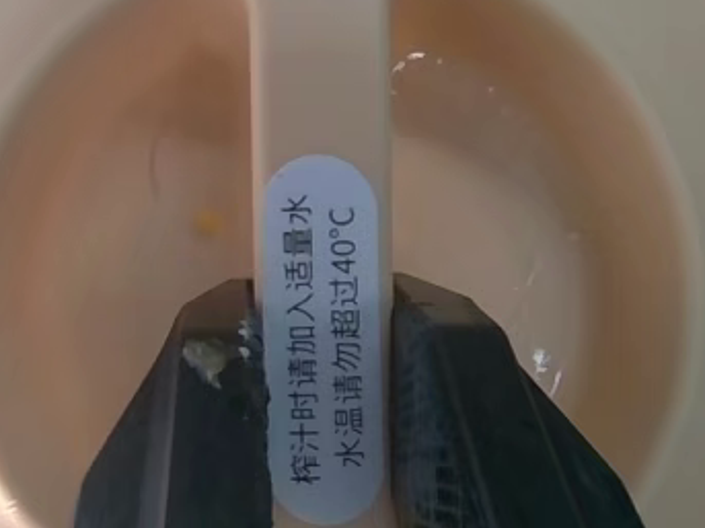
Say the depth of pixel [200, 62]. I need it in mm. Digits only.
103

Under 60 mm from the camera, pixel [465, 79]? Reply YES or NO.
NO

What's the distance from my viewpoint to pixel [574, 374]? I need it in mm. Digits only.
116

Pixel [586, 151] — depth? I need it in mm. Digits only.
112

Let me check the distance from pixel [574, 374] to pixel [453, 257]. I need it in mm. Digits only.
24

